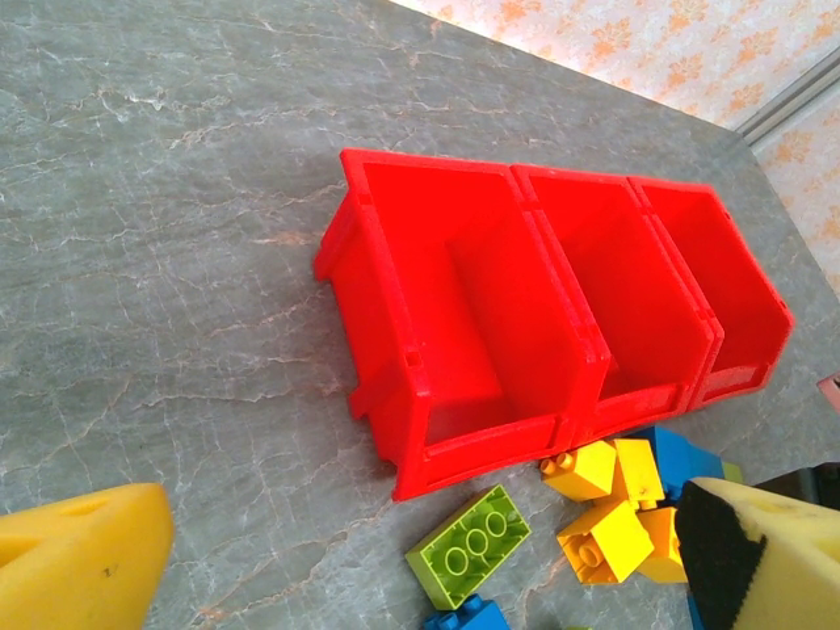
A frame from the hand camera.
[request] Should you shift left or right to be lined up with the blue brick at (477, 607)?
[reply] Right.
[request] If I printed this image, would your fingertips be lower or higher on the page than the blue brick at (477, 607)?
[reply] Higher.
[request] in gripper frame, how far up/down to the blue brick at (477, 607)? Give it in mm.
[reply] 163 mm down.
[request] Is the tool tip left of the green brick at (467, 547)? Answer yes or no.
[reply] Yes.
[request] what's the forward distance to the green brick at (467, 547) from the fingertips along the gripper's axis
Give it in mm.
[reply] About 116 mm.
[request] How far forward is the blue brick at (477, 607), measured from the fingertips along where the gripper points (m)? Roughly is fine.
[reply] About 0.09 m.
